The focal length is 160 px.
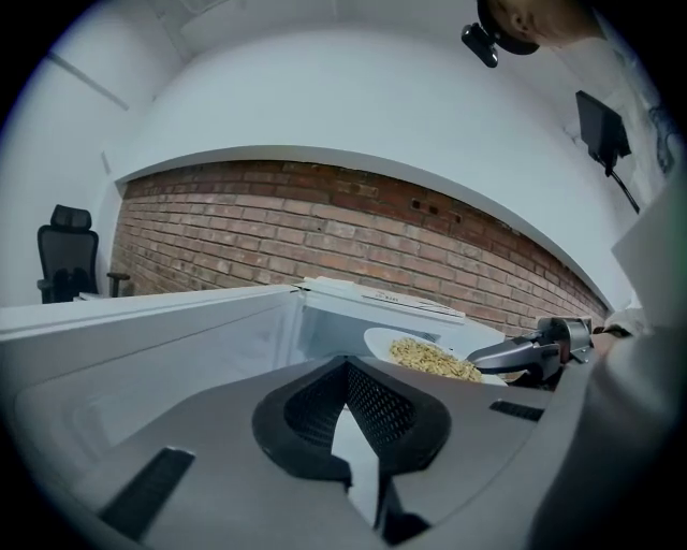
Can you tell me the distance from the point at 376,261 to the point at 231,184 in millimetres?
734

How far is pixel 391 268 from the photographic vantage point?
1.915 feet

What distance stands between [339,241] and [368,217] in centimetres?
14.2

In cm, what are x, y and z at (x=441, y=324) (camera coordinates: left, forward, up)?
(-19.0, 28.2, -9.4)

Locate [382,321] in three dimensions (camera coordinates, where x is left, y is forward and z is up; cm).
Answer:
(-7.0, 28.7, -8.2)

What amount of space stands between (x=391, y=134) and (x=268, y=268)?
65.9 cm

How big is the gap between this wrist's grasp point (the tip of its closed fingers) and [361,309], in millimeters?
180

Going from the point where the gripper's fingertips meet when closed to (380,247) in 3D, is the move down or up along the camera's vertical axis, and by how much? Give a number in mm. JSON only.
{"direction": "up", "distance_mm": 162}

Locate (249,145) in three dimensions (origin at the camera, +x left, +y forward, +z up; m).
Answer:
(0.350, 0.452, 0.488)

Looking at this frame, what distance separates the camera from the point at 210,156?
1.647 feet

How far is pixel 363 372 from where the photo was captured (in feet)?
0.284

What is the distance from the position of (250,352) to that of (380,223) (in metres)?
0.562

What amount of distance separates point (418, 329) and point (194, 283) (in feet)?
2.986

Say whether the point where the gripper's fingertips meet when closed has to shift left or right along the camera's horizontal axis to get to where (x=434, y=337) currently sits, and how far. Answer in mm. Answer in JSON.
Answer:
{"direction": "right", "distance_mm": 180}

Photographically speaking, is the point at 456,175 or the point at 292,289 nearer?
the point at 292,289

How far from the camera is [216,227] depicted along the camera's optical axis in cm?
60.1

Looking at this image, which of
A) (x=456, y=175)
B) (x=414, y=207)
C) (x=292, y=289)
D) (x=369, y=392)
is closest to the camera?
(x=369, y=392)

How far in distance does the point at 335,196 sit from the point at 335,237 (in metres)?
0.168

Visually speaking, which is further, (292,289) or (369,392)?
(292,289)

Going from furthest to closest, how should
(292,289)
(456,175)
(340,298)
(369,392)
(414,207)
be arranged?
(414,207), (456,175), (340,298), (292,289), (369,392)

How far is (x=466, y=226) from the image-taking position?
0.570 meters

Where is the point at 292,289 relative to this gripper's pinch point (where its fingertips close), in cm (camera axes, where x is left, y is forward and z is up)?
(9.2, 14.6, 3.3)

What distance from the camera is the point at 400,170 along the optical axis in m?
0.478

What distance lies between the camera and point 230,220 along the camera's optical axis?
59.9 centimetres

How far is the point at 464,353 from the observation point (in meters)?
0.256

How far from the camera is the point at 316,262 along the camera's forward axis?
591mm

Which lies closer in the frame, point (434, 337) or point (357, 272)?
point (434, 337)
